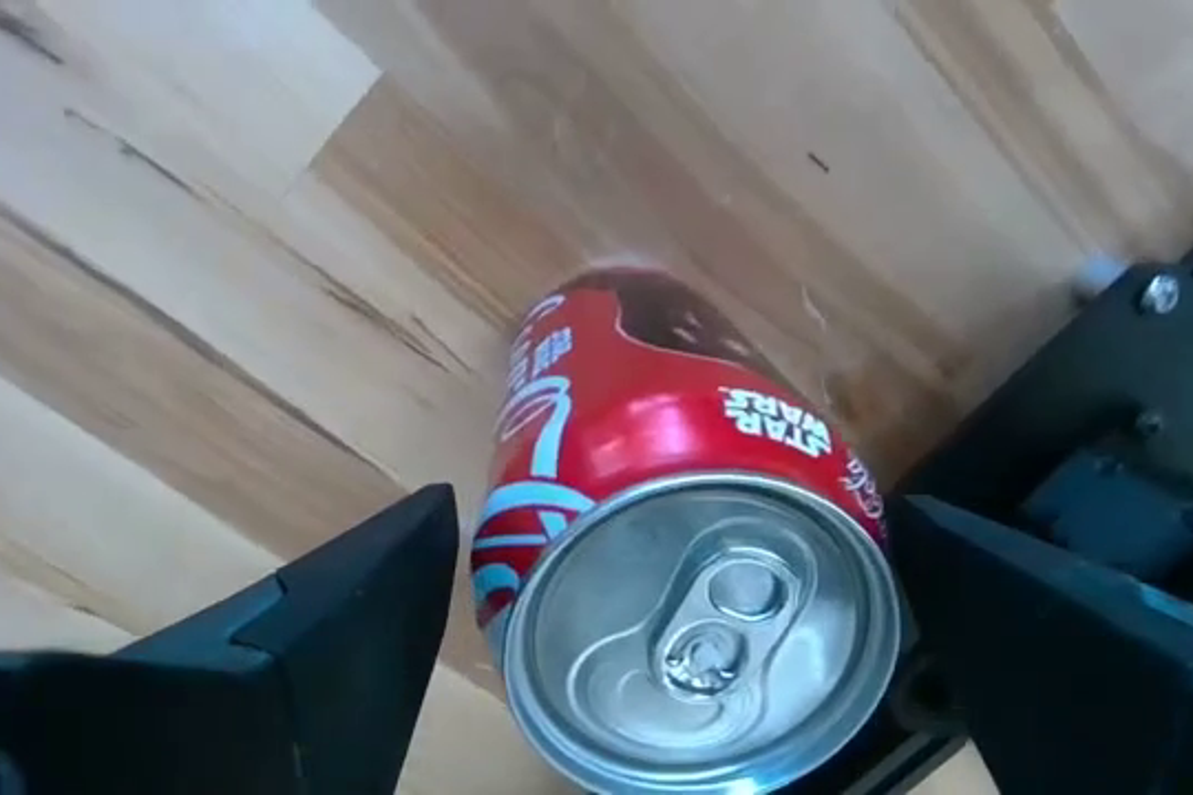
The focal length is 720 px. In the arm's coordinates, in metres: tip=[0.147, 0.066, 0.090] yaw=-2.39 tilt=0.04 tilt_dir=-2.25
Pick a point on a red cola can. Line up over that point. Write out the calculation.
Red cola can: pixel (666, 562)
Spot straight below the gripper: (695, 518)
Gap right in the picture ≈ -0.005 m
Gap up in the picture ≈ -0.002 m
Picture right, in the arm's axes = (cos(yaw), sin(yaw)) = (cos(-2.39), sin(-2.39)) = (-0.731, -0.683)
Picture up, in the arm's axes = (-sin(yaw), cos(yaw)) = (0.683, -0.731)
Move = gap right × picture right + gap up × picture up = -0.005 × (-0.731, -0.683) + (-0.002) × (0.683, -0.731) = (0.002, 0.005) m
Target = tip + move = (0.147, 0.066) + (0.002, 0.005) = (0.149, 0.071) m
Distance to move = √(0.002² + 0.005²) = 0.005 m
Lined up before moving (within 0.02 m)? 0.005 < 0.02, so yes
